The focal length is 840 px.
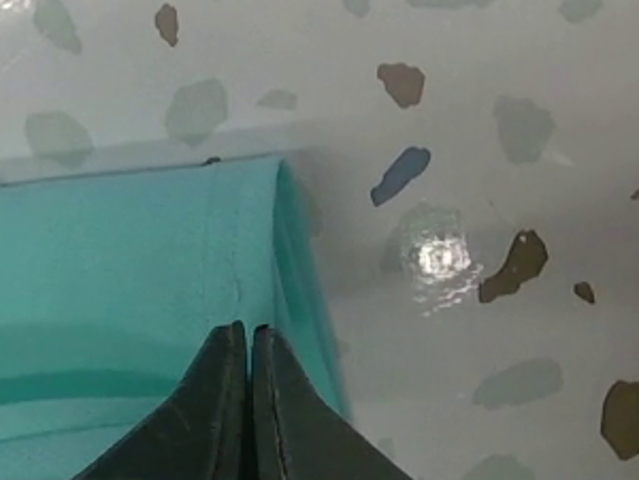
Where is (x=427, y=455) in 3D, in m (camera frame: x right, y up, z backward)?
(0.026, -0.052, -0.205)

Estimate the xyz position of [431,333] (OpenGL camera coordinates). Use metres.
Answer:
(0.026, -0.022, -0.197)

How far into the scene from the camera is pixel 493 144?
0.185 metres

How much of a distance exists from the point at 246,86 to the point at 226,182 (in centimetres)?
2.1

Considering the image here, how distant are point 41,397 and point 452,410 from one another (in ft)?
0.319

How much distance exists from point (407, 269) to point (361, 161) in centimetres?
2.7

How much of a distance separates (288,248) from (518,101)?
5.9cm

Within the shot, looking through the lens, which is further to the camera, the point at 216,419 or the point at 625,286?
the point at 625,286

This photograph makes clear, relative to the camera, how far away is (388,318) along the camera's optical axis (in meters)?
0.196

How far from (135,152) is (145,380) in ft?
0.169

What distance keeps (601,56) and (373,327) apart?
77 mm

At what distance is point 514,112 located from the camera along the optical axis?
0.600 feet

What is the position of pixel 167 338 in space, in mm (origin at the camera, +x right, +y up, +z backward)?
(-34, -22, -182)

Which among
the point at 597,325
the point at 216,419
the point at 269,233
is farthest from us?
the point at 597,325

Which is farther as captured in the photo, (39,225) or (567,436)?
(567,436)

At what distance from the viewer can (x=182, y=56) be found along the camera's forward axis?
0.588ft

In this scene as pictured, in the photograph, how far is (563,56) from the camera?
18.0 cm

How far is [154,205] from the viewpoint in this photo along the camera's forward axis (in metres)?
0.181

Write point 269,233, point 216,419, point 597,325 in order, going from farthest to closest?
point 597,325, point 269,233, point 216,419

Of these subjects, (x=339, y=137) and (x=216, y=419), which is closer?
(x=216, y=419)

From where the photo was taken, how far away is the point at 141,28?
17.8cm

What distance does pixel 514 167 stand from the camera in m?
0.186

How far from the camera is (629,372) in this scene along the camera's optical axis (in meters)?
0.199
